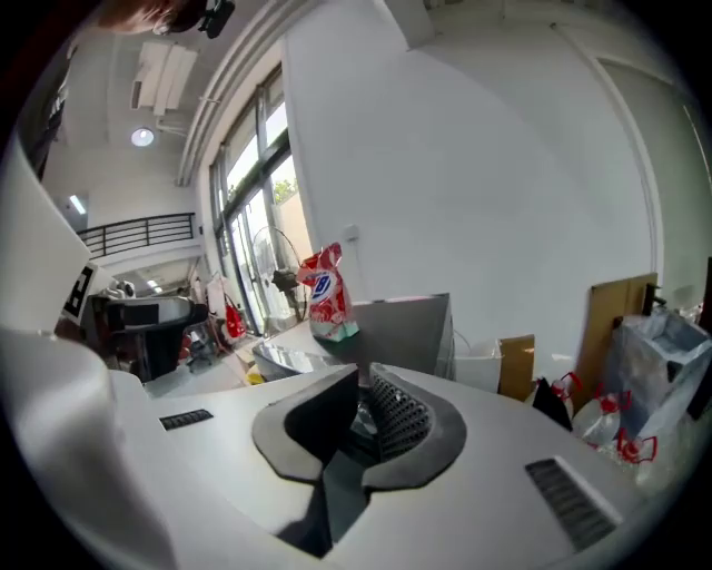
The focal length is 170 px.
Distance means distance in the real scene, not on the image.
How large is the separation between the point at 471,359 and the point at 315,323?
714 mm

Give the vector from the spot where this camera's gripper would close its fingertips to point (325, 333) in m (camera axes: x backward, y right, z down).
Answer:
(-0.338, -0.093, 0.082)

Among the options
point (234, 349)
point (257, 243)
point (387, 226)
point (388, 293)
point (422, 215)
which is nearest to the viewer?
point (422, 215)

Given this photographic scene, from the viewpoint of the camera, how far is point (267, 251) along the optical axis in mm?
2201

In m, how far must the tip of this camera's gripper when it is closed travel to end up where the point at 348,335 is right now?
0.362

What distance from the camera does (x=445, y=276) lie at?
2.803 feet

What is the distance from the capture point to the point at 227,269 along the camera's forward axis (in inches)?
129.60

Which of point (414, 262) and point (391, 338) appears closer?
point (391, 338)

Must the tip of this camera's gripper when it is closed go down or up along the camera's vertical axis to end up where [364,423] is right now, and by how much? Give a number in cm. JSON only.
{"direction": "down", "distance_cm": 18.0}

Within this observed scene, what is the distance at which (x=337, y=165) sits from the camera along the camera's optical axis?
3.267 ft

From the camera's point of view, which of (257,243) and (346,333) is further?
(257,243)

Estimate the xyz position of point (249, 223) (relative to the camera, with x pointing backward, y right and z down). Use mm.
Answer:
(-2380, -1845, -1005)

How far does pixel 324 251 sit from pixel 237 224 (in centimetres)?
324.4

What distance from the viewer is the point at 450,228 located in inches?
30.85

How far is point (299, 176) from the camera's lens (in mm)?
1173

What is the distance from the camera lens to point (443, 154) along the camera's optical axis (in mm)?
689

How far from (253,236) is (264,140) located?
147.8 cm

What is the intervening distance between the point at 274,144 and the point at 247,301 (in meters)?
2.764

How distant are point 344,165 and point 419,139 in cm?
50.2

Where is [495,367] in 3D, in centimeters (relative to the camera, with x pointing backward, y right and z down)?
(-61.7, 62.6, 39.3)

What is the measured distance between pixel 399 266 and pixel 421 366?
2.505ft

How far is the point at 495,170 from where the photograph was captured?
591 mm

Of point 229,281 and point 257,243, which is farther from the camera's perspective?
point 229,281

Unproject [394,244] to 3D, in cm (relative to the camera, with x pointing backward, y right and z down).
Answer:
(-95.8, 19.0, -23.3)

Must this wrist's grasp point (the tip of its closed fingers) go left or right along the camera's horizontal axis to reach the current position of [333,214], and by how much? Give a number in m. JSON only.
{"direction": "left", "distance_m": 0.193}

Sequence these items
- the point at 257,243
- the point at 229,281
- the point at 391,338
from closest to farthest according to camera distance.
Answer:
the point at 391,338 → the point at 257,243 → the point at 229,281

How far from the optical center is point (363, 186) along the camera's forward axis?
955 mm
